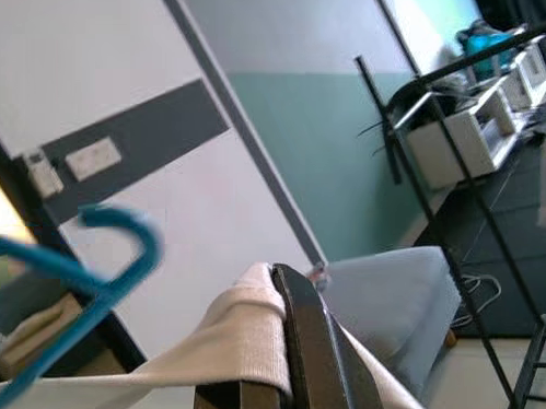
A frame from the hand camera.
1. How wide does the white switch plate at 95,158 measure, in centimeters? Return JSON.
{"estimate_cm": 7}
2. Estimate the actual length of the white switch plate at 95,158. Report lengths in centimeters. Return JSON.
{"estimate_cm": 14}
